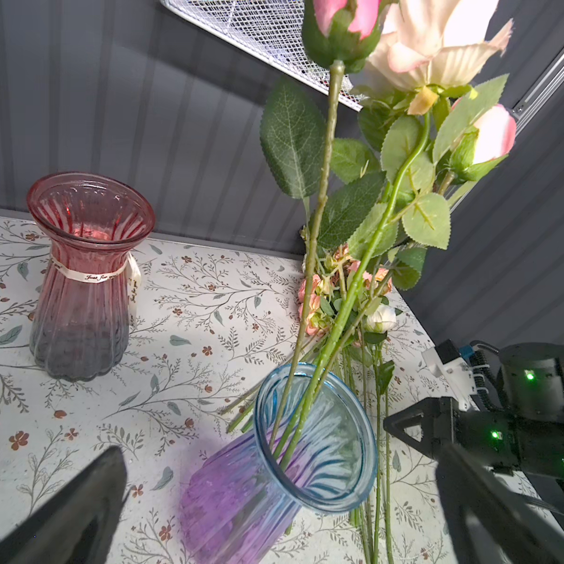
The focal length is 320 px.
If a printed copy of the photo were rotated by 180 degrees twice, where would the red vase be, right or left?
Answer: left
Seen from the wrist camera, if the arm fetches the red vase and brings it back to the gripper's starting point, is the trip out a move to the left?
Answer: yes
